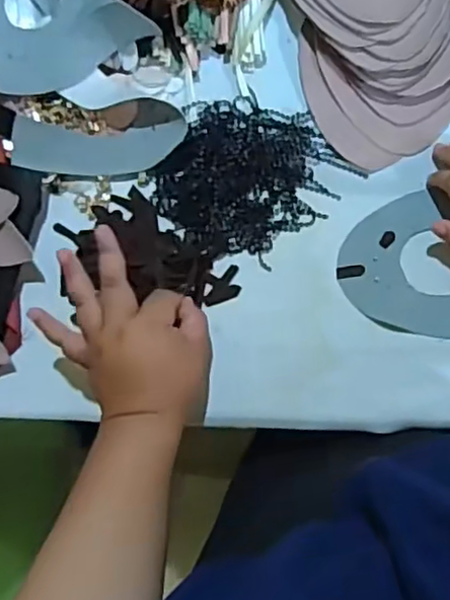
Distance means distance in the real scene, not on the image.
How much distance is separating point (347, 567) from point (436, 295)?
358 mm

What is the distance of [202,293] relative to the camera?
2.036 feet

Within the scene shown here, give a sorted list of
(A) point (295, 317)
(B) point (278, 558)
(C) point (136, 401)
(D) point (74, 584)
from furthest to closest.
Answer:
1. (A) point (295, 317)
2. (C) point (136, 401)
3. (D) point (74, 584)
4. (B) point (278, 558)

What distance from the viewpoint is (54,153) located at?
2.130 feet

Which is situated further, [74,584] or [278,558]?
[74,584]

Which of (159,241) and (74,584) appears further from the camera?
(159,241)

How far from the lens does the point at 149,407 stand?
0.53 metres

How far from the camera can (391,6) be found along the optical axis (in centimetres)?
55.6

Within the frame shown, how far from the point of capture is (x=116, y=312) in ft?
1.75

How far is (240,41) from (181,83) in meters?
0.07

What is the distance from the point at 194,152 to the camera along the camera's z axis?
615 millimetres

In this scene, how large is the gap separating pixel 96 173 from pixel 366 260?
0.28 m

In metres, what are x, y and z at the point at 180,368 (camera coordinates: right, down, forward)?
(-0.032, 0.055, 0.543)

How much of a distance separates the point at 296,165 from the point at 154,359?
231mm

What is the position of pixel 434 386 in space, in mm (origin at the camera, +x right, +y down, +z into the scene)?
(199, 82, 581)

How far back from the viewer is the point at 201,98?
0.64 metres

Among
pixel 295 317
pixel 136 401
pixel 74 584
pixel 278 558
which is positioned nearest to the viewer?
pixel 278 558

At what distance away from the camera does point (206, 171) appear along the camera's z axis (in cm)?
60.3

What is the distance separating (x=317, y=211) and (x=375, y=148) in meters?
0.09

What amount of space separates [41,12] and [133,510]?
45.2 centimetres

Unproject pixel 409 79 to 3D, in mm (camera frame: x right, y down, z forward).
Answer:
(176, -211, 571)

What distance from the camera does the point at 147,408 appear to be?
20.60 inches

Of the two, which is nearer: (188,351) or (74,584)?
(74,584)
